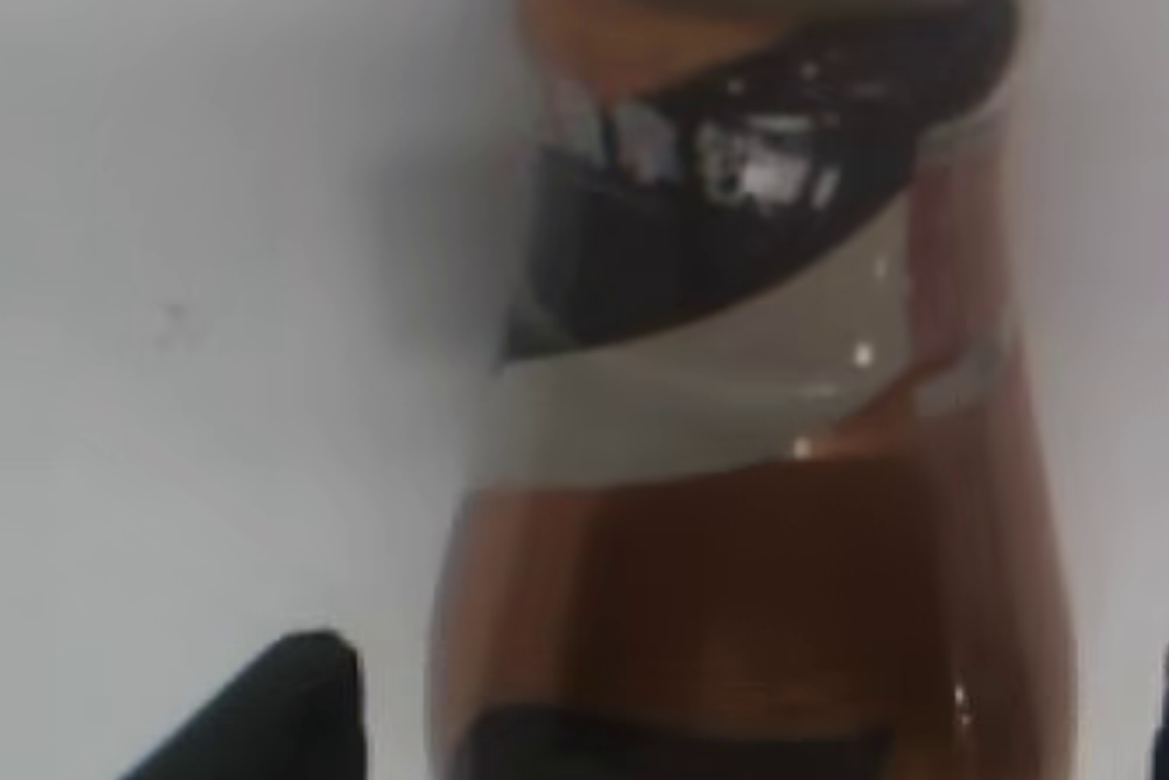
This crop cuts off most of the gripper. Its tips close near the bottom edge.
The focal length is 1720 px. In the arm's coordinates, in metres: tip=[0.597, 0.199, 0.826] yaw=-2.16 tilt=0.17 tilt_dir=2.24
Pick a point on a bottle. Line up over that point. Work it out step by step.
Bottle: at (754, 694)
Spot straight below the gripper: (762, 741)
Error right in the image ≈ -0.001 m
Error up in the image ≈ 0.003 m
Image right, in the arm's axes = (cos(yaw), sin(yaw)) = (cos(-2.16), sin(-2.16)) = (-0.556, -0.831)
Image up, in the arm's axes = (-sin(yaw), cos(yaw)) = (0.831, -0.556)
Move = error right × image right + error up × image up = -0.001 × (-0.556, -0.831) + 0.003 × (0.831, -0.556) = (0.003, -0.001) m
Goal = tip + move = (0.597, 0.199) + (0.003, -0.001) = (0.600, 0.198) m
Distance to move = √(0.003² + (-0.001)²) = 0.003 m
Lined up to begin with (within 0.02 m)? 0.003 < 0.02, so yes
